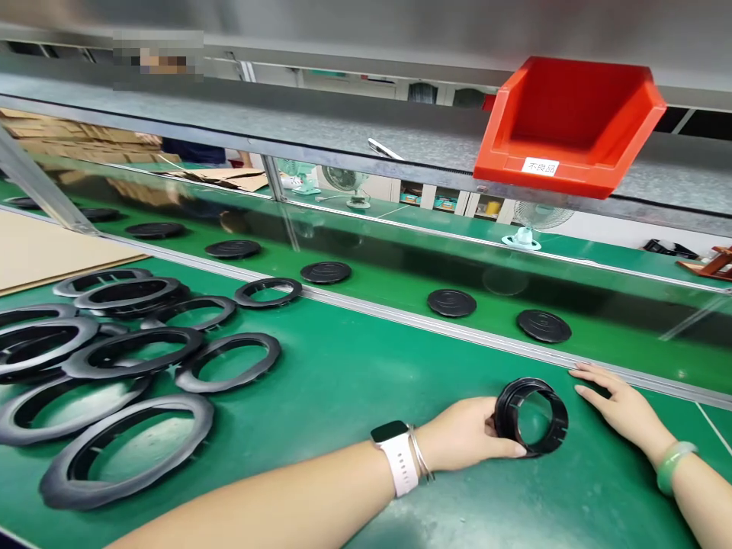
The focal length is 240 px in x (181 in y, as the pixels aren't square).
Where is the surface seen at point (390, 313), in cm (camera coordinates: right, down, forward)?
(5.2, 11.0, 51.2)

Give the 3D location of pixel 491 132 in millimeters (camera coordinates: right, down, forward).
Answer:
(130, -202, 227)

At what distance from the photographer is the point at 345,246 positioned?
54.24 inches

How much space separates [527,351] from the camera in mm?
391

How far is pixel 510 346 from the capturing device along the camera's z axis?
1.318 feet

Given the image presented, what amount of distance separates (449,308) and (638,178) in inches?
17.35

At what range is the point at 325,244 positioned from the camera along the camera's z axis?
1.495 metres

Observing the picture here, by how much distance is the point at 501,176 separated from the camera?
240mm

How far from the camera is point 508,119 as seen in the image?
0.295 meters

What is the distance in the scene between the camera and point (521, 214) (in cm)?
79.7

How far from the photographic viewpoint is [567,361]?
36.8cm

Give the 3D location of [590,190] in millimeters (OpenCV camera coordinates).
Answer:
(238, -123, 199)

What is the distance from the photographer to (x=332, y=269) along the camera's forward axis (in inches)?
26.42

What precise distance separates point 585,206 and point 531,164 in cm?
9.9

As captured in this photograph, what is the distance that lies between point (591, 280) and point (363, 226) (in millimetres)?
1175
